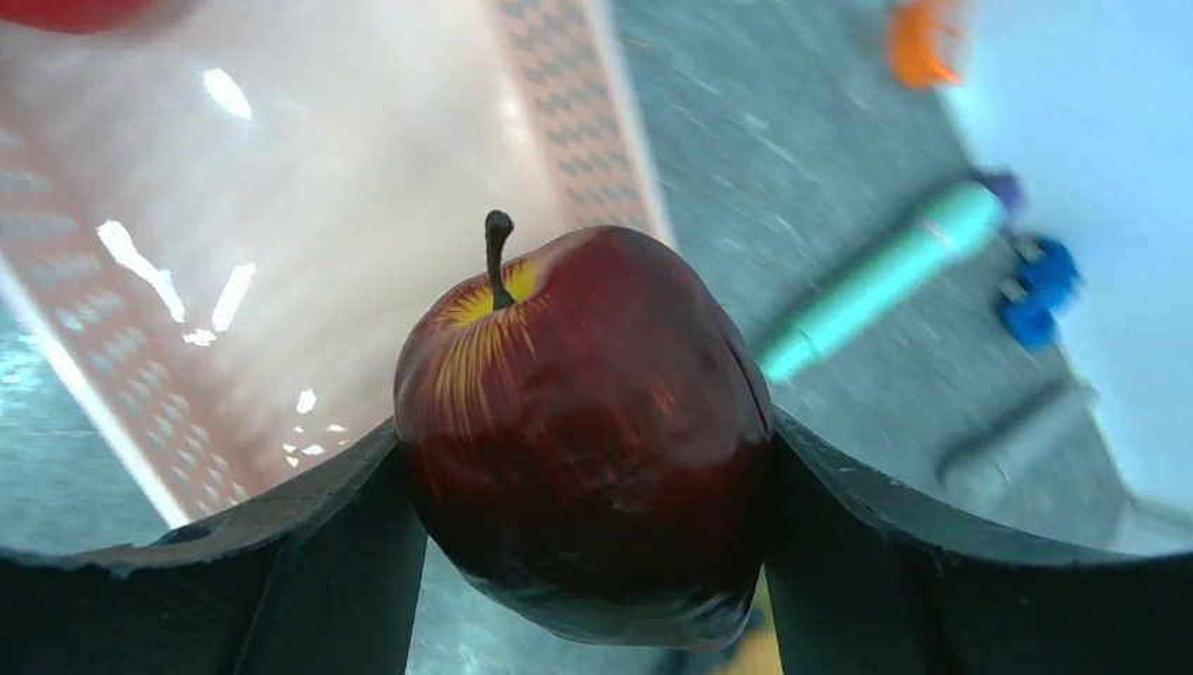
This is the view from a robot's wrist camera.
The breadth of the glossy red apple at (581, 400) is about 0.07 m.
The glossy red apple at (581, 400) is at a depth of 0.10 m.
